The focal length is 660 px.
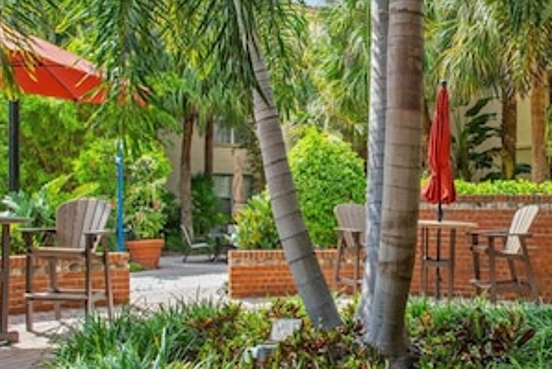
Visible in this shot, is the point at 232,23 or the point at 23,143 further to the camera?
the point at 23,143

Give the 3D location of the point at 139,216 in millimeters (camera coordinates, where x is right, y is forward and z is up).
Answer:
(-2755, 14068, -684)

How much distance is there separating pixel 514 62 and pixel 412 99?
5.18 meters

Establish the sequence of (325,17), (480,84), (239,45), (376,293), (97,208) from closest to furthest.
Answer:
1. (239,45)
2. (376,293)
3. (97,208)
4. (480,84)
5. (325,17)

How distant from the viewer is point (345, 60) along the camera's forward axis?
46.7ft

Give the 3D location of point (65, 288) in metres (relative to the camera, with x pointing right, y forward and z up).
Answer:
(-2.19, 7.24, -1.12)

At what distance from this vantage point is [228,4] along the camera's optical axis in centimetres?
278

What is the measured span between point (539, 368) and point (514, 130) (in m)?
13.0

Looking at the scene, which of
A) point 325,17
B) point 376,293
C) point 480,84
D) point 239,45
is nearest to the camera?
point 239,45

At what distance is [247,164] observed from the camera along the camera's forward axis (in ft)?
75.6

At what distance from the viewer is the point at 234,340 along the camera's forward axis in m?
3.74

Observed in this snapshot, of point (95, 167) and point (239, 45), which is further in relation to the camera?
point (95, 167)

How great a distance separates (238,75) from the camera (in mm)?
2822

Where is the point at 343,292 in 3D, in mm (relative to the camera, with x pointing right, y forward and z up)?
(797, 7560, -1259)

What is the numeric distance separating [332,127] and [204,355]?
13.0 metres

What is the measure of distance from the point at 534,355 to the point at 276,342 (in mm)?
1381

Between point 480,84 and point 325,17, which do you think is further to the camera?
point 325,17

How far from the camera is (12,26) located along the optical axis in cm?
492

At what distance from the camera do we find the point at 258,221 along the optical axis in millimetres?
8902

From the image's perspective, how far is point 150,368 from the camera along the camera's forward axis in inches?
122

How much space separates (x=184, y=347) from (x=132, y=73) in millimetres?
1594

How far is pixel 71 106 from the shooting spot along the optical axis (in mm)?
14087

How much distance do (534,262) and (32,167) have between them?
1101 cm
